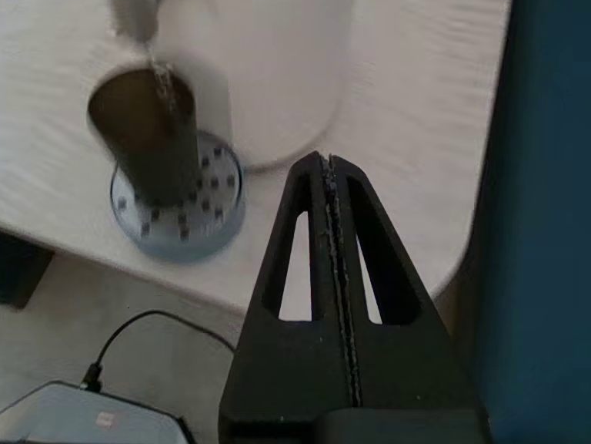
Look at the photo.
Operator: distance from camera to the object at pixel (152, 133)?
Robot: About 37.9cm.
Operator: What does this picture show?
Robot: A closed black gripper points over a pale tabletop where a brownish cup stands tilted on a round dotted base beside a white object, with a grey device and a black cable below.
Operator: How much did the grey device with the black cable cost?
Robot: The photo can't tell.
